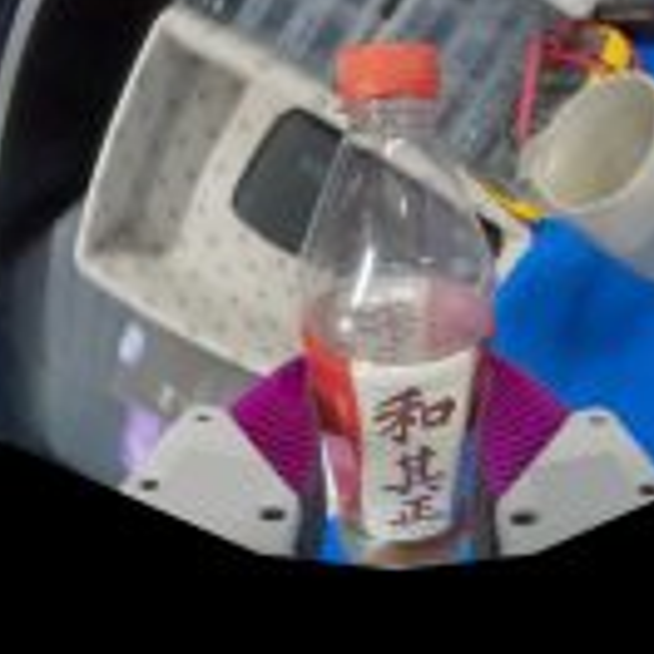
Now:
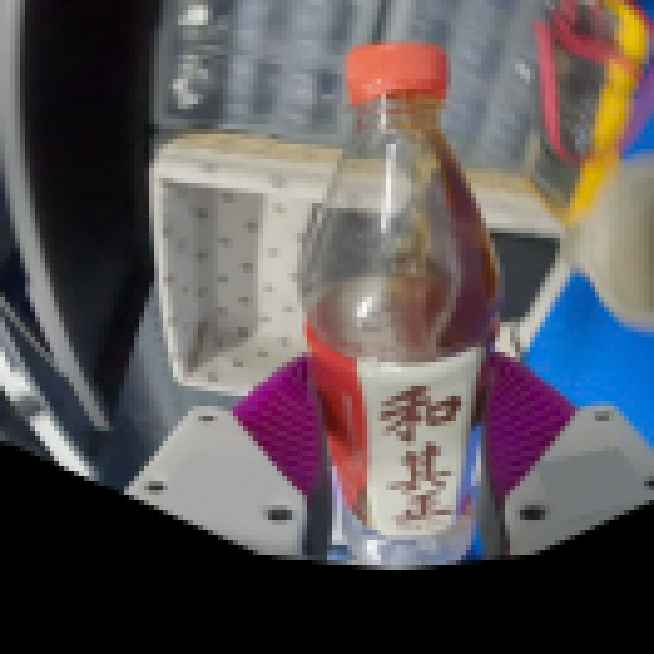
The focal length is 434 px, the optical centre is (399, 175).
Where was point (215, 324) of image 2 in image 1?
[136, 231]
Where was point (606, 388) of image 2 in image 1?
hidden
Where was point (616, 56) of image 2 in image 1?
[597, 67]
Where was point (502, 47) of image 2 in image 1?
[496, 55]
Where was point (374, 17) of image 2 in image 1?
out of view
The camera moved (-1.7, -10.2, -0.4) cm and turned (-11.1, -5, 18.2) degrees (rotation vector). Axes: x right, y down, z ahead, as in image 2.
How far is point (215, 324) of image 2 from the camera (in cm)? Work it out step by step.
In image 1: (136, 231)
Lens distortion: too large to triangulate
Depth ≈ 41.4 cm
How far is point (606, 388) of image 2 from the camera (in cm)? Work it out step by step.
In image 1: hidden, so can't triangulate
Depth ≈ 27.4 cm
